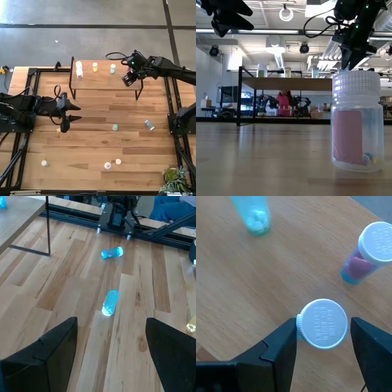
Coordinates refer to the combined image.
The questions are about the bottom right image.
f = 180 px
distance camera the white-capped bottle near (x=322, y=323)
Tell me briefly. 9.7 centimetres, roughly.
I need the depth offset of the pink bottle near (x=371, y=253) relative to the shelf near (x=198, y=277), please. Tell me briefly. Close to -6.3 centimetres.
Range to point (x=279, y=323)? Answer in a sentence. It's 15.4 centimetres away.
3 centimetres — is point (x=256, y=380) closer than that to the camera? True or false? False
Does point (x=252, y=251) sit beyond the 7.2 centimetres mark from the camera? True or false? True
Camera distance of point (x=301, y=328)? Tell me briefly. Close to 9.6 centimetres.
